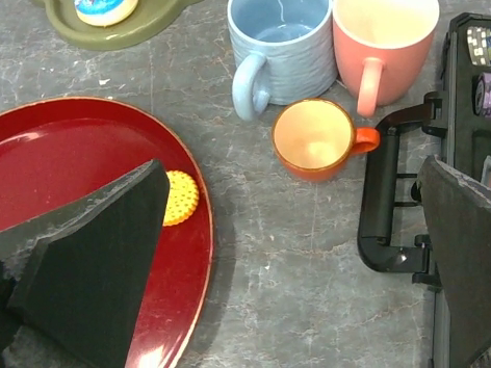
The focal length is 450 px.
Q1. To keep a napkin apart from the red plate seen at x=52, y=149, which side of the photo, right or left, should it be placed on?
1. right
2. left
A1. 1.

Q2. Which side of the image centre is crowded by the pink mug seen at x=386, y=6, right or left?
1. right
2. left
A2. 1.

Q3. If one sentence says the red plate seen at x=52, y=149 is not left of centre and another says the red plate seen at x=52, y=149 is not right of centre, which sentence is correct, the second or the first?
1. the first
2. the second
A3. 2.

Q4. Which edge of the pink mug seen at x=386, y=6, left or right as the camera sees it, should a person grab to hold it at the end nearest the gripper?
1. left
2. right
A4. 1.

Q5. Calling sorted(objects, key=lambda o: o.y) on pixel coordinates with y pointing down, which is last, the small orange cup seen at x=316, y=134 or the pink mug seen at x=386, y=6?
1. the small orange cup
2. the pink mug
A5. 1.

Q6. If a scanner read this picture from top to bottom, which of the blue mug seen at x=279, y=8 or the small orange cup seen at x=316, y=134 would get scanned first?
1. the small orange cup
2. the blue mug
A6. 2.

